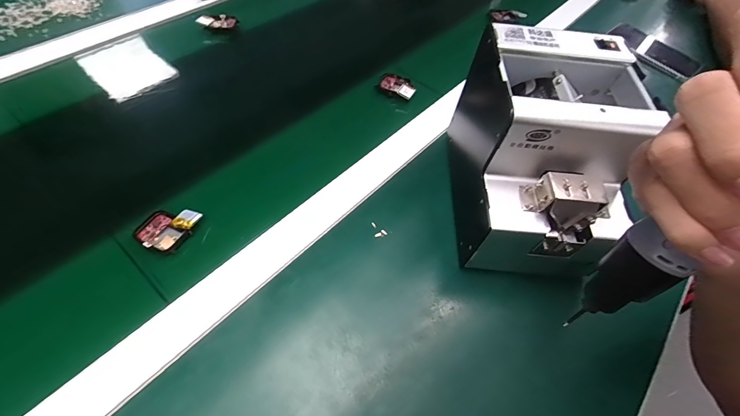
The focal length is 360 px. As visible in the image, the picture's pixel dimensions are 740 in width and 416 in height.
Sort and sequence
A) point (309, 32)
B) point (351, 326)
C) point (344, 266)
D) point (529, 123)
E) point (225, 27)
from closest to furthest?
point (529, 123) < point (351, 326) < point (344, 266) < point (225, 27) < point (309, 32)

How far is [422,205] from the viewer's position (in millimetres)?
387

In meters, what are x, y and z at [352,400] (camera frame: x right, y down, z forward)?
(-0.014, 0.148, 0.278)

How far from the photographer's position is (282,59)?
699mm

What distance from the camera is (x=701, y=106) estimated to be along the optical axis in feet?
0.470

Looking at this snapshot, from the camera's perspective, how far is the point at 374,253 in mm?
352

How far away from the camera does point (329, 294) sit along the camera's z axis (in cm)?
32.5

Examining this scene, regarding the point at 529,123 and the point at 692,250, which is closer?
the point at 692,250

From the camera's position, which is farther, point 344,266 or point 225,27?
point 225,27

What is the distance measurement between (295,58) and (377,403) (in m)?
0.622

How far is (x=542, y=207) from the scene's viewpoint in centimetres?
29.3

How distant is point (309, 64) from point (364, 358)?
57.7 cm

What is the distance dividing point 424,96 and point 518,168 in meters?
0.223

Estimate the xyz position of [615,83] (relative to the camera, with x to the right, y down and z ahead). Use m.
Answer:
(0.223, -0.113, 0.326)

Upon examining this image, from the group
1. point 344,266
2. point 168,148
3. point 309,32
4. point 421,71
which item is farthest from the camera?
point 421,71

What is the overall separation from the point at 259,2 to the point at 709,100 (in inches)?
28.80

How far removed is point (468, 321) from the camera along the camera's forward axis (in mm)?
321

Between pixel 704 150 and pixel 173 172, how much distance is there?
85.7cm

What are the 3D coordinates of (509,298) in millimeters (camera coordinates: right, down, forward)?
(131, 85, 338)

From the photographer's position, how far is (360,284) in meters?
0.331

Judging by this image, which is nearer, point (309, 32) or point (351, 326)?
point (351, 326)

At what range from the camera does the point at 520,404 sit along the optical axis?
285 millimetres

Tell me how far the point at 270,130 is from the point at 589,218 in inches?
25.34
